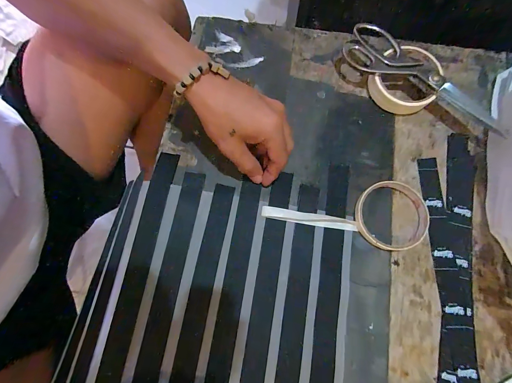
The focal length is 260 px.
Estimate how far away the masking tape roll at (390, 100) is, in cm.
35.8
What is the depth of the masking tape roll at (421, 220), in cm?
32.3
